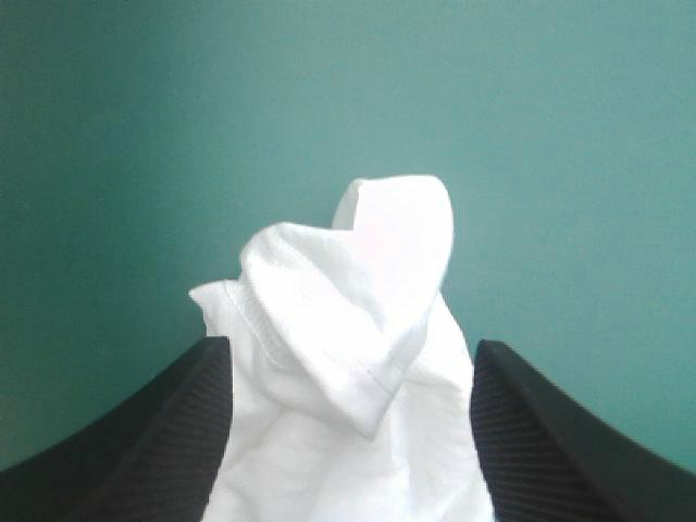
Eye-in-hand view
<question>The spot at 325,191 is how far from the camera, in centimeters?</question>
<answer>20.6 cm.</answer>
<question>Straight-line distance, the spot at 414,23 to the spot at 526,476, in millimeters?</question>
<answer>170 mm.</answer>
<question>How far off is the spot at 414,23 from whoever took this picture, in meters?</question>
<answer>0.209 m.</answer>
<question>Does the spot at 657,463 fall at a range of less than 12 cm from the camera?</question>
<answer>Yes.</answer>
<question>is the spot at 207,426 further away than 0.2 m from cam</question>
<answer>No.</answer>
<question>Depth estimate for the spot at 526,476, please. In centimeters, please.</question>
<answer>9.1 cm.</answer>
